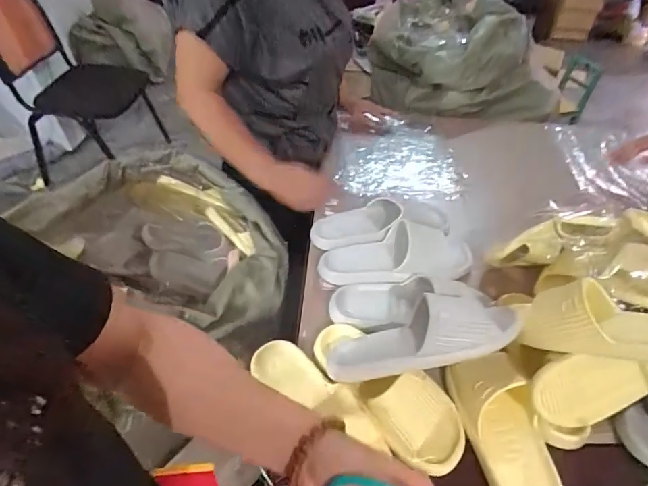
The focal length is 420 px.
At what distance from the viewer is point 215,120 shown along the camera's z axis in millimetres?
841

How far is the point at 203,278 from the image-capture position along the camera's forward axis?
0.99 m

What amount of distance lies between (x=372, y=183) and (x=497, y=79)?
455 mm

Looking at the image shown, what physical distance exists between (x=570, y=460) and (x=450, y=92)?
86.0 centimetres

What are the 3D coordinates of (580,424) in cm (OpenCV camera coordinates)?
(33.0, 23.4, 50.5)

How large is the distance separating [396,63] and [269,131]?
0.51 meters

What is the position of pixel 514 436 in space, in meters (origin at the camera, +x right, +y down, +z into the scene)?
(0.247, 0.251, 0.517)

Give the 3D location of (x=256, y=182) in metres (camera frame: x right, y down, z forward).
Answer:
(-0.130, -0.119, 0.832)

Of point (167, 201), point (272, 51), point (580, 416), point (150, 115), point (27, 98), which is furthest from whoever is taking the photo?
point (150, 115)

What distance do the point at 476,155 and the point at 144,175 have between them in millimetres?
900

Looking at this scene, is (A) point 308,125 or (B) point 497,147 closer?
(A) point 308,125

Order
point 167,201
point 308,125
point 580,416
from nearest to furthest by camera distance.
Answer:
point 580,416 < point 308,125 < point 167,201

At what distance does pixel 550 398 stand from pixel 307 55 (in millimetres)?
805

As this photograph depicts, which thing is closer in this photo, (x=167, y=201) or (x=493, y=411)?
(x=493, y=411)

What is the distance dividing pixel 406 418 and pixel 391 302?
0.651 ft

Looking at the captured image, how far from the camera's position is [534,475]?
48.2 cm

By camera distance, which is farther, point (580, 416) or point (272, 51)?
point (272, 51)

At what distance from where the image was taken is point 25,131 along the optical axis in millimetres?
2238

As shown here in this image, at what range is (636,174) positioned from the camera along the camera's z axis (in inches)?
36.65

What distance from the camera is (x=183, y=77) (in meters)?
0.84

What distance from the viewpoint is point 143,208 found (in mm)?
1084

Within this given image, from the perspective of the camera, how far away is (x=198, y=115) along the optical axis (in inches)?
33.74

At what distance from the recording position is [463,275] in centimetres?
69.7
